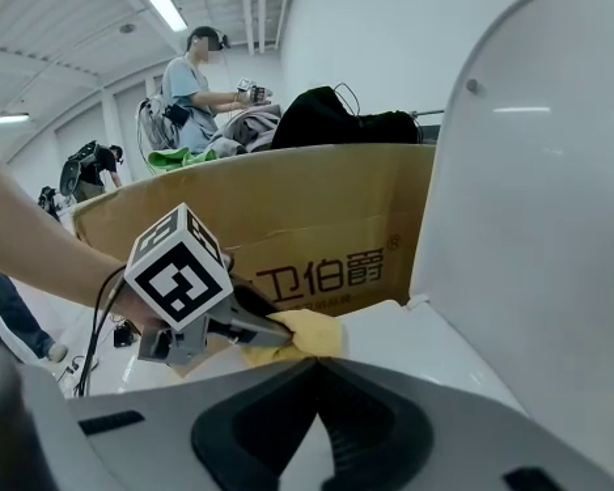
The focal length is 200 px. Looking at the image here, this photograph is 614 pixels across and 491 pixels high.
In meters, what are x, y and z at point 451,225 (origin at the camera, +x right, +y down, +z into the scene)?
(0.174, -0.027, 0.208)

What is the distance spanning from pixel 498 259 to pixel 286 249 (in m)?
0.296

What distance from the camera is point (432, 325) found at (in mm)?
229

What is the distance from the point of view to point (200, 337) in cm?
16.4

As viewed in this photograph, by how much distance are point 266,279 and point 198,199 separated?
0.177 meters

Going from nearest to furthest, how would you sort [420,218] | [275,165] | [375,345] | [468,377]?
[468,377]
[375,345]
[275,165]
[420,218]

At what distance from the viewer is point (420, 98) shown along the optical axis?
466 mm

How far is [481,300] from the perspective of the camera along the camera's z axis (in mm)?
170

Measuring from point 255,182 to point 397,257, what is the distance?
0.310 meters

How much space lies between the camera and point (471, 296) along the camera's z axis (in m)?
0.183

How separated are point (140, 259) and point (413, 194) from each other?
1.312 feet

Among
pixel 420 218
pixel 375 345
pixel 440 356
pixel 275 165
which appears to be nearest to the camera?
pixel 440 356

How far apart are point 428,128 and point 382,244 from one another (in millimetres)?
374

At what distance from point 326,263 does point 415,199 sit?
211 mm

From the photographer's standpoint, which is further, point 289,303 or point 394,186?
point 289,303

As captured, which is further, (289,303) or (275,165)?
(289,303)

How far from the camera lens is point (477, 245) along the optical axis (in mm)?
174

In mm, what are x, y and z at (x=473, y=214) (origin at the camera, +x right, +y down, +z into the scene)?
(180, -38, 176)

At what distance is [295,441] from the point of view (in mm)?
74

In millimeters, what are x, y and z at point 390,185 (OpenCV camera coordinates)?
(144, -107, 323)

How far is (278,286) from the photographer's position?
0.367 meters

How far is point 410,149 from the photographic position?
298 mm

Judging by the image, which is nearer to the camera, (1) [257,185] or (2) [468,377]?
(2) [468,377]
